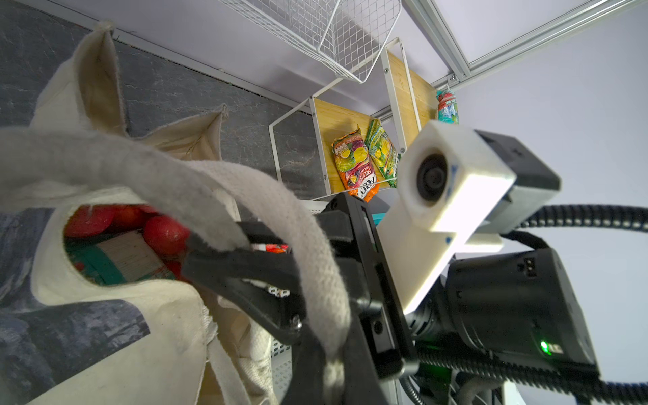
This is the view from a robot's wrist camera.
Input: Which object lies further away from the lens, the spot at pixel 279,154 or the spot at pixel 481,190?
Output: The more distant is the spot at pixel 279,154.
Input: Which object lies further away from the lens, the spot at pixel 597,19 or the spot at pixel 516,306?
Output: The more distant is the spot at pixel 597,19.
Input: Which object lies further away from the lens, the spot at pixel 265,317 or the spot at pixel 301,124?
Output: The more distant is the spot at pixel 301,124.
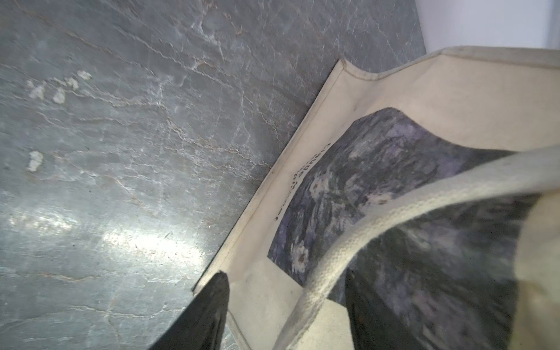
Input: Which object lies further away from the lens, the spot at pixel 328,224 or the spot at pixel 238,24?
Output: The more distant is the spot at pixel 238,24.
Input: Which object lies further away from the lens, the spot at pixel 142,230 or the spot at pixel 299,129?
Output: The more distant is the spot at pixel 299,129.
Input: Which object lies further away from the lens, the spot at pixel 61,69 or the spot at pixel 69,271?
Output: The more distant is the spot at pixel 69,271.
